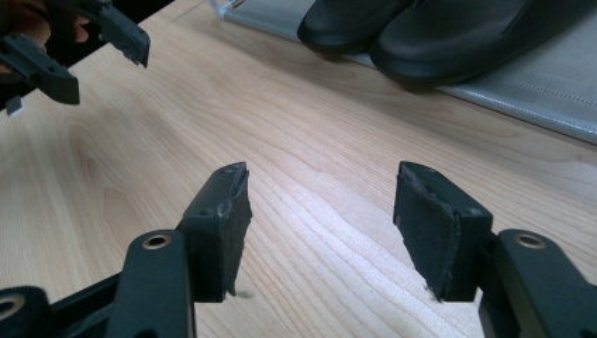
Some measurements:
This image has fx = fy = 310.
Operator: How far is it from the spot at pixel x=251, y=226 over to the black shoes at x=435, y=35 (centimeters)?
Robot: Roughly 18.7 cm.
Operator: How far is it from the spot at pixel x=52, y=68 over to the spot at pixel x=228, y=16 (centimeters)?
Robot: Roughly 28.5 cm.
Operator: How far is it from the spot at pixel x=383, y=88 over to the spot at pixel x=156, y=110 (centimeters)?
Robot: Roughly 23.4 cm.
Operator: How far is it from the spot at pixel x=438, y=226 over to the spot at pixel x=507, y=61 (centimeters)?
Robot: Roughly 21.3 cm.
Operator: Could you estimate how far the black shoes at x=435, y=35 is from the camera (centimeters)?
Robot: Roughly 21.7 cm.
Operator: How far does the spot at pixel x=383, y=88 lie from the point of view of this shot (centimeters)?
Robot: Roughly 25.3 cm.
